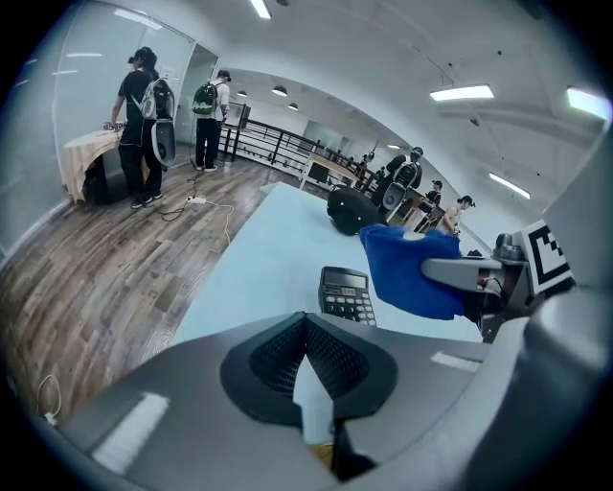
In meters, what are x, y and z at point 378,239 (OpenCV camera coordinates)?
(0.111, -0.004, 0.204)

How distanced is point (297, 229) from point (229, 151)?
416.5 cm

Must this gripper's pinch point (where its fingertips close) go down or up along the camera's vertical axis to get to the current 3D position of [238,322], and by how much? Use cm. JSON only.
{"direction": "down", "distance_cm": 5.4}

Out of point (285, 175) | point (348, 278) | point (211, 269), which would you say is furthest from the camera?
point (285, 175)

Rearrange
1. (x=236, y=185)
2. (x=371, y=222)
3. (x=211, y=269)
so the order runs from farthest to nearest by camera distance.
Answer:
(x=236, y=185) → (x=211, y=269) → (x=371, y=222)

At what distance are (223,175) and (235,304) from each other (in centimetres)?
267.9

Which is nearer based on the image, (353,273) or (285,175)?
(353,273)

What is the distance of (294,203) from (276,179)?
270.5cm

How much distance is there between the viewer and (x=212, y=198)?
5.252ft

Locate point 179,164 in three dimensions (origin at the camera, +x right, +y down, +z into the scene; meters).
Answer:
(-2.289, -1.408, 1.940)

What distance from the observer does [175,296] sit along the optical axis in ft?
2.350

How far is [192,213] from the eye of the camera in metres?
1.293

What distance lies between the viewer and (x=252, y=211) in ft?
5.670

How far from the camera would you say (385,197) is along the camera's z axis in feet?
7.427

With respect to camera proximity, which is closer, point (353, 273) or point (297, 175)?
point (353, 273)

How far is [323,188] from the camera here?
3759 millimetres

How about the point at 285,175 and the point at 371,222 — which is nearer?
the point at 371,222

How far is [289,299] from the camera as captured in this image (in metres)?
0.233

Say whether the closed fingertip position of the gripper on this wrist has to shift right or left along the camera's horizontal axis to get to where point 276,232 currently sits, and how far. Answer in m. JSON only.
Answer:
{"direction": "left", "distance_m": 0.080}

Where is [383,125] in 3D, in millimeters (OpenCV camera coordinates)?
(1893, -2826, 2675)

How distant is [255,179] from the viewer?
2500 millimetres

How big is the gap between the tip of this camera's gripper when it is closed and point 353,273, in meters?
0.184

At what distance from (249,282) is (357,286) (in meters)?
0.199

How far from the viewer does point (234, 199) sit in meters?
1.763

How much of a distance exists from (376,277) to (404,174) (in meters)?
2.595

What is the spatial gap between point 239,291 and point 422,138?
16.146 feet

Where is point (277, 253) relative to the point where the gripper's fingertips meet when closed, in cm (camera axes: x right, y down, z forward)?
(-6.8, -2.8, 19.2)
